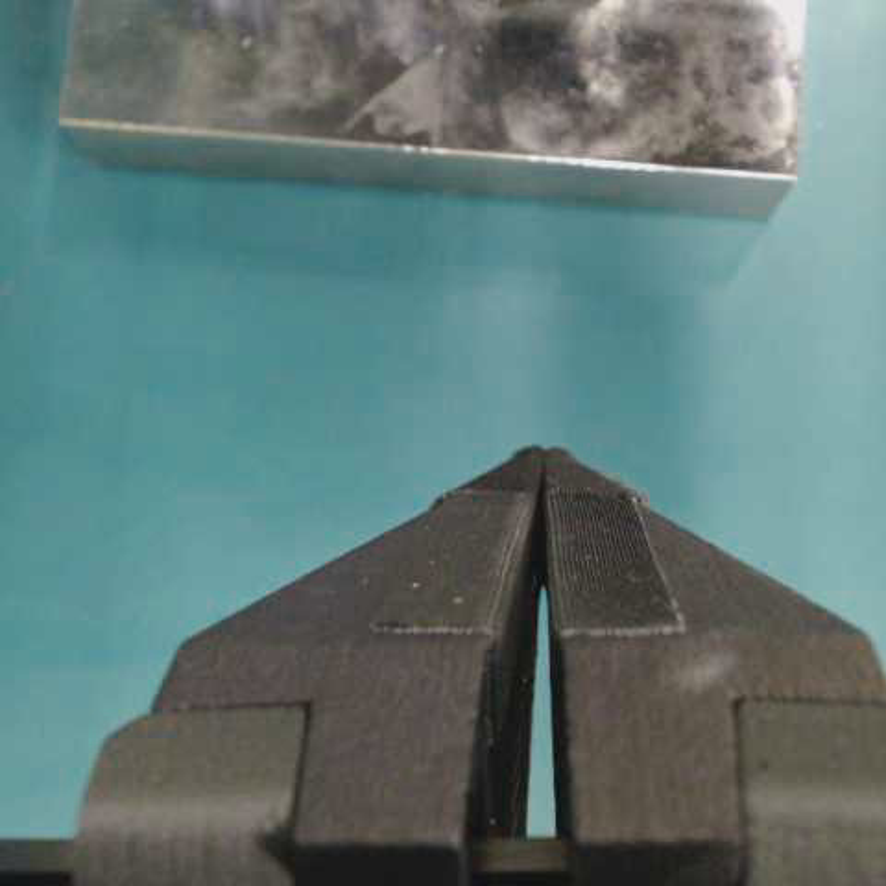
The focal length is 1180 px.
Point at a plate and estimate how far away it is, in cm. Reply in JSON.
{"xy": [425, 91], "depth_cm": 23.0}
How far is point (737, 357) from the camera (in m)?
0.247
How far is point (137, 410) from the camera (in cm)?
24.0
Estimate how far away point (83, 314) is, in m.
0.242
